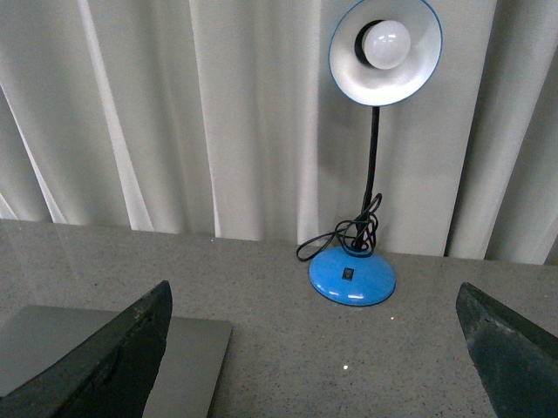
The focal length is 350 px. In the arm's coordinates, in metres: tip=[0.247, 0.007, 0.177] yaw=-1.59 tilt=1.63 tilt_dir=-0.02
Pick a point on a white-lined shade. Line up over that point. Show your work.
White-lined shade: pixel (384, 85)
Spot straight below the gripper: below the picture
Error right in the picture ~ 0.111 m
Error up in the picture ~ 0.343 m
Picture right, in the arm's axes = (cos(yaw), sin(yaw)) = (cos(-1.59), sin(-1.59)) = (-0.019, -1.000)
Picture up, in the arm's axes = (-sin(yaw), cos(yaw)) = (1.000, -0.019)
Move = error right * picture right + error up * picture up = 0.111 * (-0.019, -1.000) + 0.343 * (1.000, -0.019) = (0.341, -0.118) m
New position = tip + move = (0.247, 0.007) + (0.341, -0.118) = (0.588, -0.111) m
Length of the move = sqrt(0.341**2 + (-0.118)**2) = 0.361 m
Lined up to begin with (within 0.02 m)? 0.361 >= 0.02, so no
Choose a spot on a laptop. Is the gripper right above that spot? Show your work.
Laptop: pixel (187, 360)
Spot straight below the gripper: below the picture
Error right in the picture ~ -0.126 m
Error up in the picture ~ 0.217 m
Picture right, in the arm's axes = (cos(yaw), sin(yaw)) = (cos(-1.59), sin(-1.59)) = (-0.019, -1.000)
Picture up, in the arm's axes = (-sin(yaw), cos(yaw)) = (1.000, -0.019)
Move = error right * picture right + error up * picture up = -0.126 * (-0.019, -1.000) + 0.217 * (1.000, -0.019) = (0.219, 0.122) m
New position = tip + move = (0.247, 0.007) + (0.219, 0.122) = (0.466, 0.129) m
Length of the move = sqrt(0.219**2 + 0.122**2) = 0.251 m
Lined up (within 0.02 m)? 0.251 >= 0.02, so no
